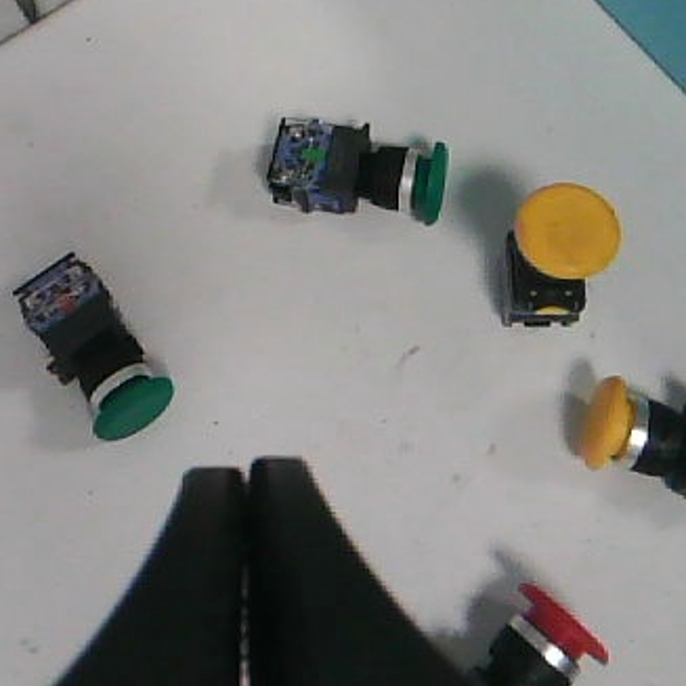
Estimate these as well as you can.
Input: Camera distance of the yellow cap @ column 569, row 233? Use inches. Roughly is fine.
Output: Measured from the camera, the yellow cap @ column 569, row 233 is 15 in away.
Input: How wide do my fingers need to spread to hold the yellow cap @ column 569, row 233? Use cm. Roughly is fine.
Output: The yellow cap @ column 569, row 233 is approximately 4 cm in width.
